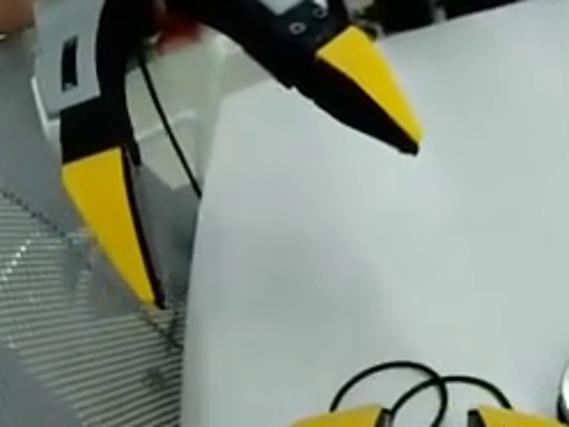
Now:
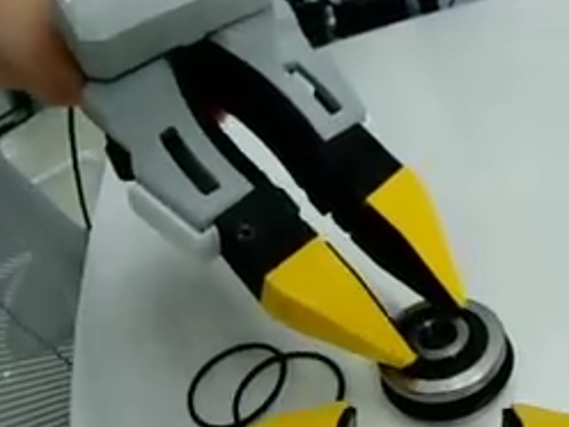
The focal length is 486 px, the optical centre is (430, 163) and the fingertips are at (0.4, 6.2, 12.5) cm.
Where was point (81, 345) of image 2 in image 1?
[194, 331]
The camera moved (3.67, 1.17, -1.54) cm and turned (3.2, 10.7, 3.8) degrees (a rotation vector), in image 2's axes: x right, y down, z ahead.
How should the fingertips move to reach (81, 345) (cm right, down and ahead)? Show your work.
In image 1: (194, 331)
Lens distortion: too large to triangulate
Depth by eye ≈ 18.5 cm
Right of the camera ≈ -17.5 cm
Down from the camera ≈ 9.1 cm
From the fingertips = (right, down, depth) - fingertips = (-17.5, 9.1, 18.5) - (0.4, 6.2, 12.5) = (-17.9, 2.9, 6.0) cm
Would closing now pinch that exact spot? no
